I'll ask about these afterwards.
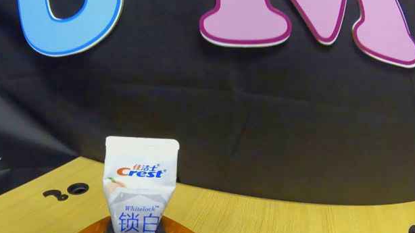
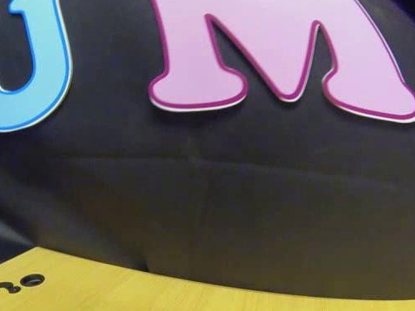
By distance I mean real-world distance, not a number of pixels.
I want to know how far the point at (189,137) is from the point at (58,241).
0.39 m.
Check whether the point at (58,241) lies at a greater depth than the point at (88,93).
Yes.
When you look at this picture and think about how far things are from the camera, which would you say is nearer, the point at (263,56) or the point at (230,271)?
The point at (263,56).
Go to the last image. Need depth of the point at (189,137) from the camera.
0.35 m.
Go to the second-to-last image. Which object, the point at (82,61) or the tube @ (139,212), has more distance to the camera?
The point at (82,61).
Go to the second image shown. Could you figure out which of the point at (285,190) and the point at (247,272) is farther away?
The point at (247,272).
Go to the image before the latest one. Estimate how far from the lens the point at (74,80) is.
0.37 m.
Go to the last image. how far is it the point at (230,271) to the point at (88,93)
0.38 m.
